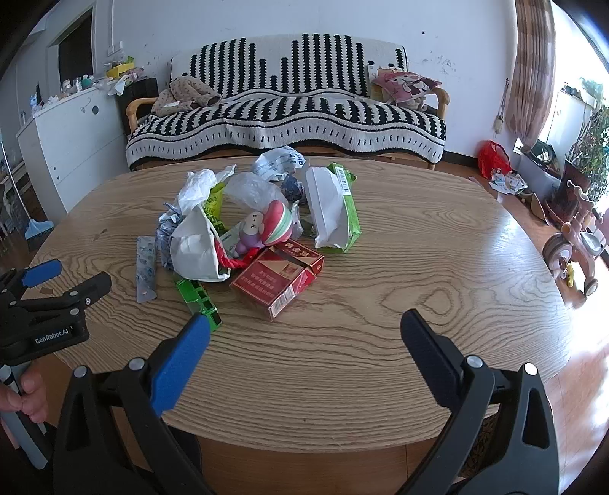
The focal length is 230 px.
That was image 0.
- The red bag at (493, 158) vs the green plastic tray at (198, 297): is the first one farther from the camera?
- Yes.
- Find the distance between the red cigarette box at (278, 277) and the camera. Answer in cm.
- Close to 23.8 centimeters.
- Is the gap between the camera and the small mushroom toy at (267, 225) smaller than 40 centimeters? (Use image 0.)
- Yes.
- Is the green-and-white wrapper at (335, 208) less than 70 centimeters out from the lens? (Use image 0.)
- Yes.
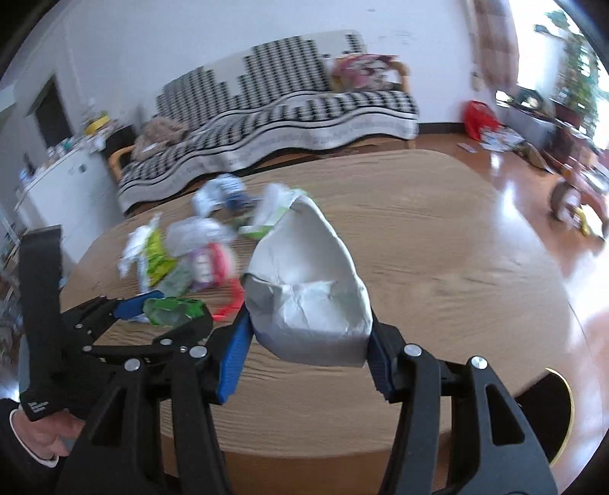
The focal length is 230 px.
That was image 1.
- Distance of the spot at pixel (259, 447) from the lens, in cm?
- I'd say 14.8 centimeters.
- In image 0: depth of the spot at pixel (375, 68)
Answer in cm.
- I'd estimate 108.4 centimeters.
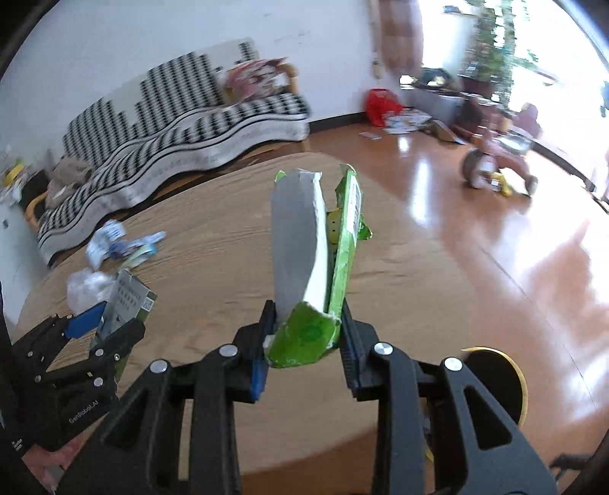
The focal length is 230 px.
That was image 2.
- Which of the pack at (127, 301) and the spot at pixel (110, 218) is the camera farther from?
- The spot at pixel (110, 218) sits farther back.
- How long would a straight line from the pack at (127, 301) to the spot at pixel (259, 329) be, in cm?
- About 14.1 centimeters.
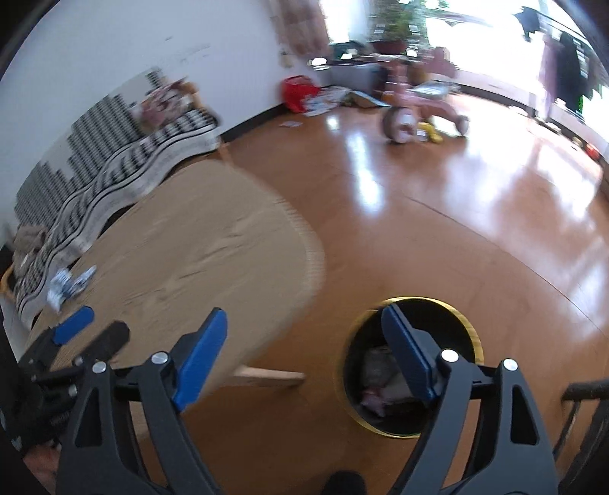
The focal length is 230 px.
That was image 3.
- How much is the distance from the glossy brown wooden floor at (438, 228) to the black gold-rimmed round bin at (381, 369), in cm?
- The distance is about 55.5 centimeters.
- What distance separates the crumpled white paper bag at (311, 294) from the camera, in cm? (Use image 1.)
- Approximately 9.5 centimeters.
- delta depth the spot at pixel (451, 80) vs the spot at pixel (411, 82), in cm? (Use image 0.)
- It's 31.0 centimeters farther away.
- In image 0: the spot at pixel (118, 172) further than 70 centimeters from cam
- Yes.
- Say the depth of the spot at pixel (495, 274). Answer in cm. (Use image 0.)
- About 26.2 centimeters.
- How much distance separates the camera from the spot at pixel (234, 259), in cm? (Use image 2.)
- The depth is 30.7 centimeters.
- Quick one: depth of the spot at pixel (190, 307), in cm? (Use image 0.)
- Around 20.4 centimeters.
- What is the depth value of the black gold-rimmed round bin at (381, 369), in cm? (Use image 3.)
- Roughly 45.3 centimeters.
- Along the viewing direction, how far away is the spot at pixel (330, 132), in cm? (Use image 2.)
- 179.4 centimeters or so.
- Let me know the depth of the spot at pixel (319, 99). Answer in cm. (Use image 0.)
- About 93.9 centimeters from the camera.
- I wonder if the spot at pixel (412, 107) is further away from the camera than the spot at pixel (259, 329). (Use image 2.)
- Yes.
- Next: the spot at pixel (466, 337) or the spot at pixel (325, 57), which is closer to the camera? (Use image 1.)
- The spot at pixel (466, 337) is in front.
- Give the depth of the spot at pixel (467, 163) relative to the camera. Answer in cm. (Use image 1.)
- It's about 120.4 centimeters away.
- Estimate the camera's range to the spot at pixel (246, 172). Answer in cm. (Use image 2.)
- About 48.1 centimeters from the camera.
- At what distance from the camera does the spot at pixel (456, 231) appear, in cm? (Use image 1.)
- Roughly 27.4 centimeters from the viewpoint.
